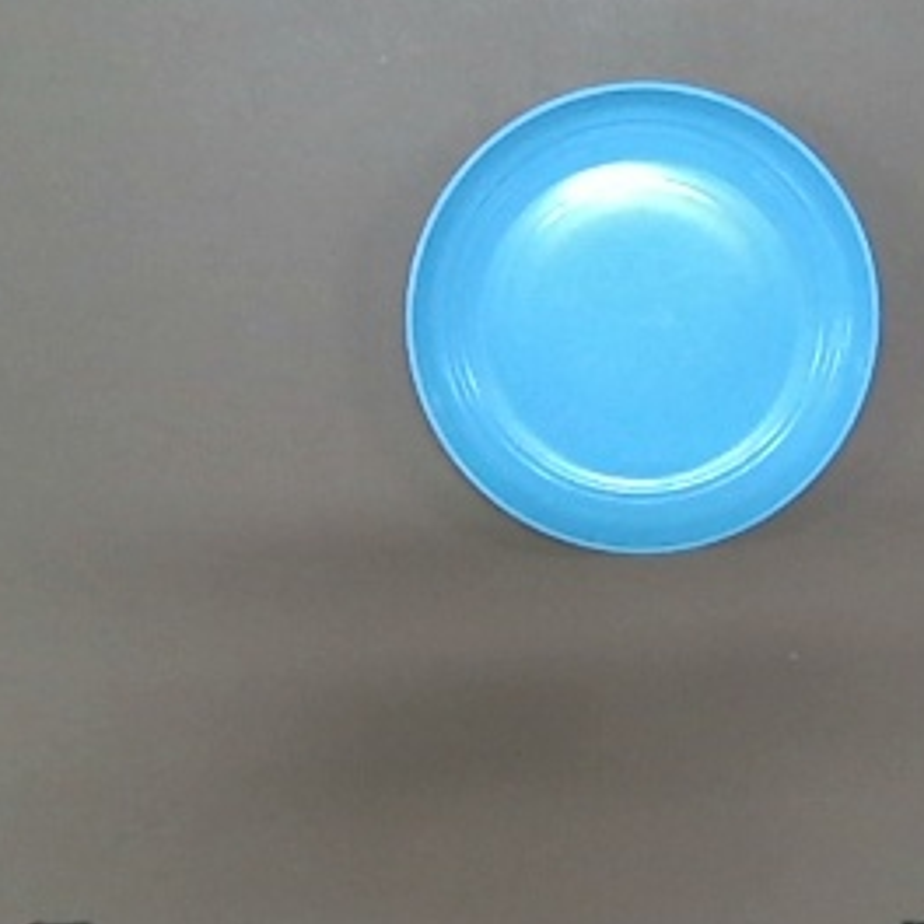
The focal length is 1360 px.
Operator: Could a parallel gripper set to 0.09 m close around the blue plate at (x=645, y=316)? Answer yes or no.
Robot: No.
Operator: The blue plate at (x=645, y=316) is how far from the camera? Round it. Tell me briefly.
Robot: In camera coordinates, the blue plate at (x=645, y=316) has a depth of 59 cm.
